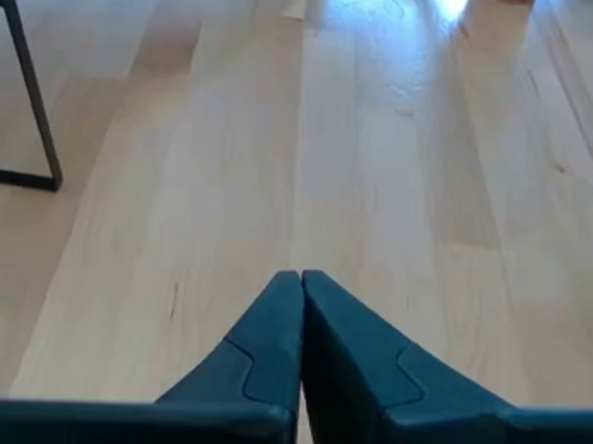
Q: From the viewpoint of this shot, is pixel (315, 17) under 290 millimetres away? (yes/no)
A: No.
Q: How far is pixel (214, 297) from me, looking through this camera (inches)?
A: Maybe 13.0 inches.
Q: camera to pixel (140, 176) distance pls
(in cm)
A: I'd say 37.6 centimetres.
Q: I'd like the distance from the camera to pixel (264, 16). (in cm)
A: 51.5 centimetres.
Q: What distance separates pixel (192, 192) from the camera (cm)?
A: 37.5 centimetres, roughly.
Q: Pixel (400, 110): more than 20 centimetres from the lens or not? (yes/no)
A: Yes.
